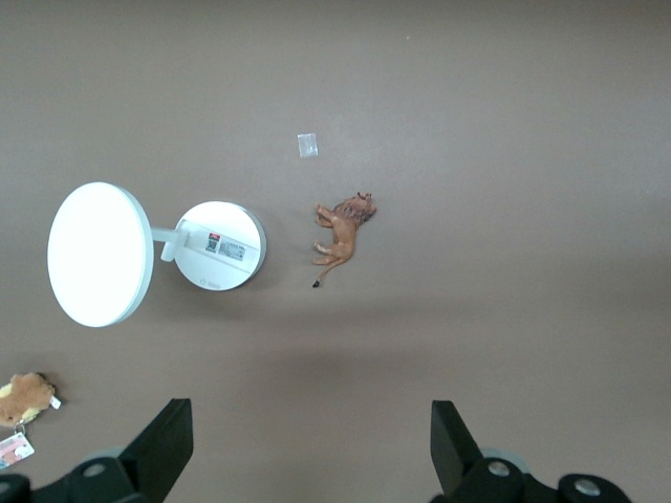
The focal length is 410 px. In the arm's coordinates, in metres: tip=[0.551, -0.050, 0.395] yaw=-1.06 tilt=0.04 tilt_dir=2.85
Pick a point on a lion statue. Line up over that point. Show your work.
Lion statue: pixel (343, 233)
Spot straight below the gripper: (339, 267)
Offset right in the image ≈ 0.007 m
Offset up in the image ≈ 0.049 m
Image right, in the arm's axes = (cos(yaw), sin(yaw)) = (cos(-1.06), sin(-1.06)) = (0.489, -0.872)
Image up, in the arm's axes = (-sin(yaw), cos(yaw)) = (0.872, 0.489)
Move = offset right · image right + offset up · image up = 0.007 · (0.489, -0.872) + 0.049 · (0.872, 0.489) = (0.046, 0.018) m
New position = tip + move = (0.551, -0.050) + (0.046, 0.018) = (0.597, -0.032) m
Distance to move = √(0.046² + 0.018²) = 0.049 m
Already lined up (within 0.02 m)? 0.049 ≥ 0.02, so no
